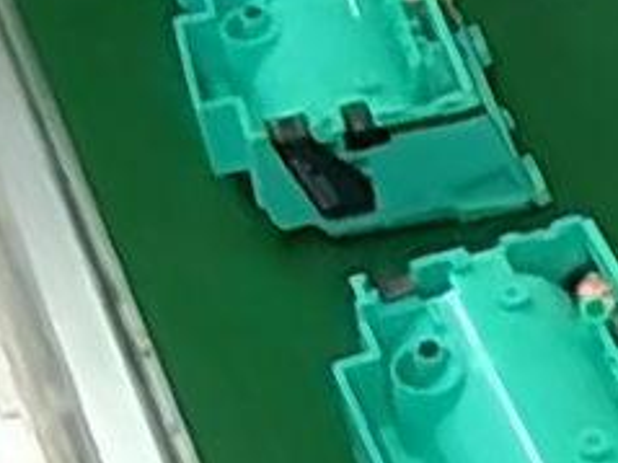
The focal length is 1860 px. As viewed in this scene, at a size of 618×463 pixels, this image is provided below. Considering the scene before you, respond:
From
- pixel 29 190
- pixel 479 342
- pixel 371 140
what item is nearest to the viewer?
pixel 479 342

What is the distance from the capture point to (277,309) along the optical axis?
502 millimetres

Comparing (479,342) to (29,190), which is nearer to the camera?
(479,342)

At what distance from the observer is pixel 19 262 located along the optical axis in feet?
1.534

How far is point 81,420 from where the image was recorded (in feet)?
1.390

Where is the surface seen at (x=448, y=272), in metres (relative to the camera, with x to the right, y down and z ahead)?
(0.029, 0.009, 0.391)

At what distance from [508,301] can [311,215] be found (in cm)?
8.0

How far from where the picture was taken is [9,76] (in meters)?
0.541

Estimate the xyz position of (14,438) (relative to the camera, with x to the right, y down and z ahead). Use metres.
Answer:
(-0.065, 0.046, 0.423)

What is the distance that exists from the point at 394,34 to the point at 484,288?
9.1 centimetres

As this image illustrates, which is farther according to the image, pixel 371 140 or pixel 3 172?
pixel 3 172

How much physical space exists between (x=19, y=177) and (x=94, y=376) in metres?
0.082

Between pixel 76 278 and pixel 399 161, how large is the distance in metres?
0.086

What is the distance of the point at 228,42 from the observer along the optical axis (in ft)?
1.551

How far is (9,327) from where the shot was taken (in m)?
0.453

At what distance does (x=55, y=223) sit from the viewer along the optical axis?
482 mm

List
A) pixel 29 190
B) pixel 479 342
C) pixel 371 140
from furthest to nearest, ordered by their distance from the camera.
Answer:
1. pixel 29 190
2. pixel 371 140
3. pixel 479 342

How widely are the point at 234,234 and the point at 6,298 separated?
0.069 meters

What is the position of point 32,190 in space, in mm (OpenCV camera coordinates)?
(-71, -11, 493)

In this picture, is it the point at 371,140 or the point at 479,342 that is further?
the point at 371,140

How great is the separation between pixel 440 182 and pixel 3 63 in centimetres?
16.0

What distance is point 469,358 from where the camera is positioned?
14.82 inches

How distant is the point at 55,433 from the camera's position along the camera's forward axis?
0.420 metres
